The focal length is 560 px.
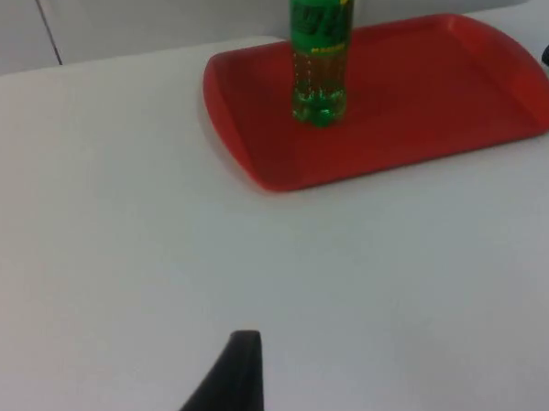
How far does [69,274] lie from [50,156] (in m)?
0.169

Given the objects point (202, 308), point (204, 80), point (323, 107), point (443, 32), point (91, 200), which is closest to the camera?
point (202, 308)

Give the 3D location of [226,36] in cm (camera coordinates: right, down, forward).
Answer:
(-6.4, -22.9, 76.5)

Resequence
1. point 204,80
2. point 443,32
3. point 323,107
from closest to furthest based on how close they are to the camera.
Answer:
point 323,107 → point 204,80 → point 443,32

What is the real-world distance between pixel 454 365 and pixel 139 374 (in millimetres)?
243

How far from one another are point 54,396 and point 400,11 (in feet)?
2.188

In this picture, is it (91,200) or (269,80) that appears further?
(269,80)

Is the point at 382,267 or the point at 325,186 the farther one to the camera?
the point at 325,186

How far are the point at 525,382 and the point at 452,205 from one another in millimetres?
185

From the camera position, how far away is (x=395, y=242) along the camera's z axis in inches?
20.52

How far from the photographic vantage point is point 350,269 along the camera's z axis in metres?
0.501

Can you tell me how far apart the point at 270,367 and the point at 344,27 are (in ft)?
1.068

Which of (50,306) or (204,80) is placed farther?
(204,80)

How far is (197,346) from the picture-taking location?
451 millimetres

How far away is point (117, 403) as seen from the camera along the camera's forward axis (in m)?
0.420

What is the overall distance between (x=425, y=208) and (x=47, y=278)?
1.173 feet

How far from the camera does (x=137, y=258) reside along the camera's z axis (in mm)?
514

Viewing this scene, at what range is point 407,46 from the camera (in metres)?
0.747

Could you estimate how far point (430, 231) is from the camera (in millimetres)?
529

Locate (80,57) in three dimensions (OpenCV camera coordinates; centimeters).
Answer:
(-24.9, -19.0, 72.9)

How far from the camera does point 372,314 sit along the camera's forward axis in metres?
0.468

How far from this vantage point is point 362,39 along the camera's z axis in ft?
2.473

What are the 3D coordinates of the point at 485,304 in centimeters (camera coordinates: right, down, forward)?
(17.7, 8.3, 47.3)
